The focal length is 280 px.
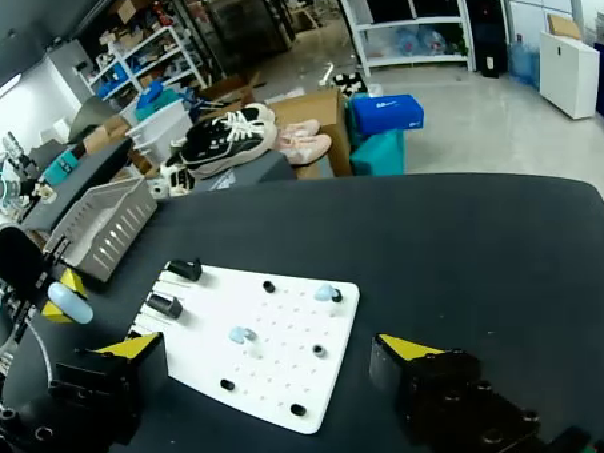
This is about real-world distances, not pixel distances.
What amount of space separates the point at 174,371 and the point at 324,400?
0.183 m

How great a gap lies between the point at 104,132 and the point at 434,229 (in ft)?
7.955

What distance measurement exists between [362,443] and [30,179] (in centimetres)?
179.9

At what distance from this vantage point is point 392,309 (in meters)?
0.264

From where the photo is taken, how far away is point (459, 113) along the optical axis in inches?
68.18

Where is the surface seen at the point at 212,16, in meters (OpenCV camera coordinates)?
(-1.085, -2.821, 2.836)

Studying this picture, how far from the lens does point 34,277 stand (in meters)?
0.226

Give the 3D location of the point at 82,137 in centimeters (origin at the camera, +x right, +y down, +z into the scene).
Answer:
(-292.3, -125.1, 280.7)

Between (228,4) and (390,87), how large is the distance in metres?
3.151

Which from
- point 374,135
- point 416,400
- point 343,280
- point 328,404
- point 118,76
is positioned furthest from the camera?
point 118,76

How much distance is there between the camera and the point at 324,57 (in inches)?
133.62

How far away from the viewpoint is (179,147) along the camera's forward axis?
86.9 centimetres

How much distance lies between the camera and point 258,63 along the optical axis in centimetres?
421.5

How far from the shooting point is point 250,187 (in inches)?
19.36

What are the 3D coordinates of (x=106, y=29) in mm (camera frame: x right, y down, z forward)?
(-3022, -3272, 2869)

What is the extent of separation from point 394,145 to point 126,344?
133.2 cm

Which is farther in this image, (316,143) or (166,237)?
(316,143)

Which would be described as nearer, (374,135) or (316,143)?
(316,143)

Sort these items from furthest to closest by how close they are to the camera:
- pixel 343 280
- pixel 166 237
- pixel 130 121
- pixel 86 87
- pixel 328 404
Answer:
pixel 86 87 > pixel 130 121 > pixel 166 237 > pixel 343 280 > pixel 328 404

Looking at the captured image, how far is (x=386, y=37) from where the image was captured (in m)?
2.411

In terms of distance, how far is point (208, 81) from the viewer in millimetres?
3177

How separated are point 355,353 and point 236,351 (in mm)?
125

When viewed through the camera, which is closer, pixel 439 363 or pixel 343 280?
pixel 439 363
